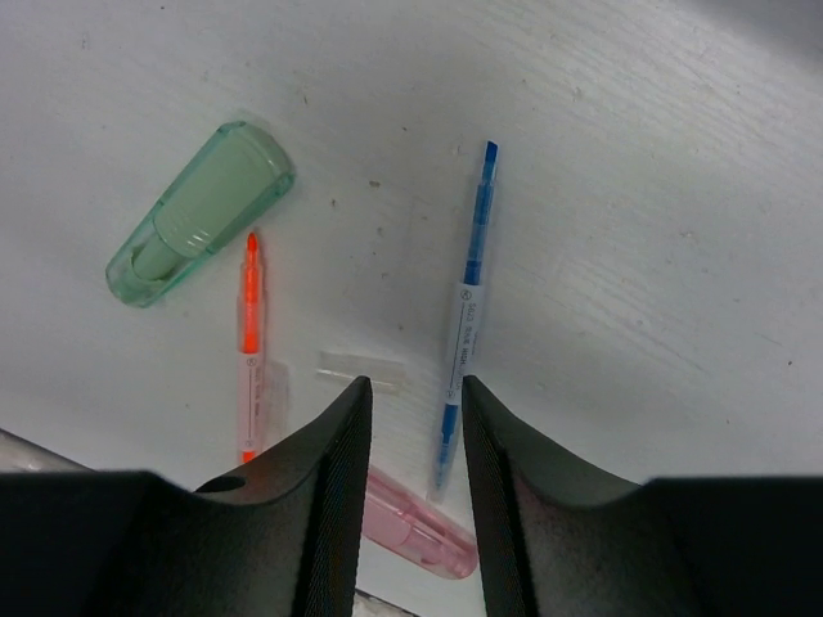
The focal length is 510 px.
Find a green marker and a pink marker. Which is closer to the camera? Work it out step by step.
Green marker: pixel (241, 172), depth ~ 15.6 cm
Pink marker: pixel (399, 521), depth ~ 21.8 cm
Comparison: 15.6 < 21.8
Closer to the camera: green marker
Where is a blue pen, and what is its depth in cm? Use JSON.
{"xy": [467, 315], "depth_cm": 18.1}
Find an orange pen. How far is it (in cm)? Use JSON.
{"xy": [250, 301], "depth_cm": 18.4}
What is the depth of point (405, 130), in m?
0.158
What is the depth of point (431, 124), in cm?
15.6
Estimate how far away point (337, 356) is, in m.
0.196
